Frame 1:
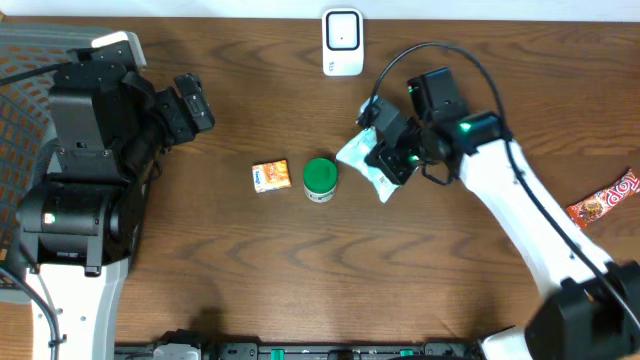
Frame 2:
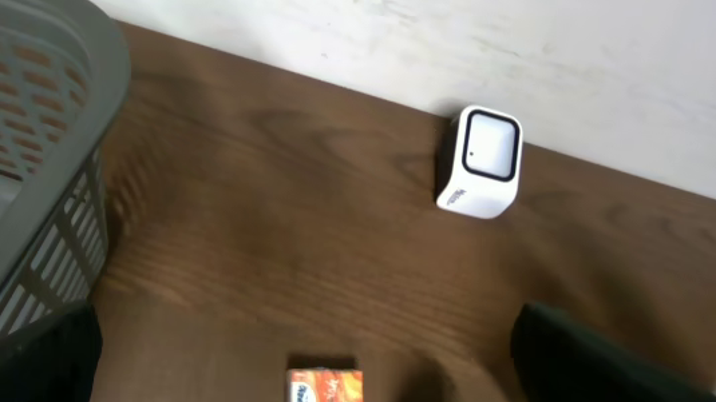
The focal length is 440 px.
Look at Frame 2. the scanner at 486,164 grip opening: 10 cm
